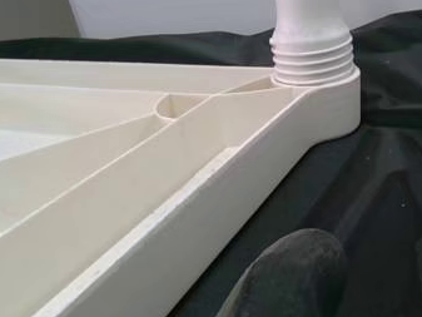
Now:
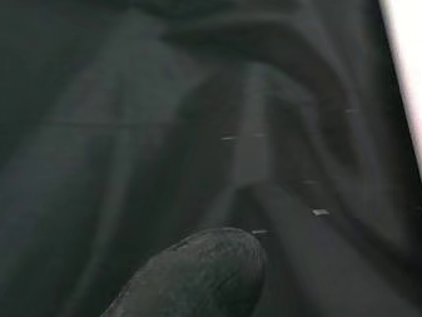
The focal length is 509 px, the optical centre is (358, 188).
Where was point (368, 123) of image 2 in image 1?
out of view
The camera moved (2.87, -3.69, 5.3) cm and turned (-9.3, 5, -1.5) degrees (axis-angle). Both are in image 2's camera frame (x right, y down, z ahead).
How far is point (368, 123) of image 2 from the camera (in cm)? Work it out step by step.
Match in image 1: out of view, so can't triangulate
Estimated depth ≈ 18.9 cm
